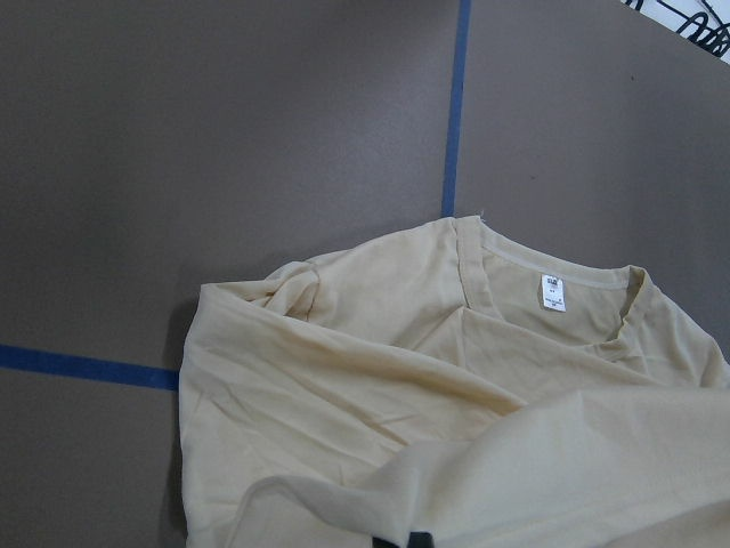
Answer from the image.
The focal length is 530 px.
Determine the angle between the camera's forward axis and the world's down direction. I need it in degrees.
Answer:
Approx. 27 degrees
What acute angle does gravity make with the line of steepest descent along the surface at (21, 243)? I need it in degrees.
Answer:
Approx. 90 degrees
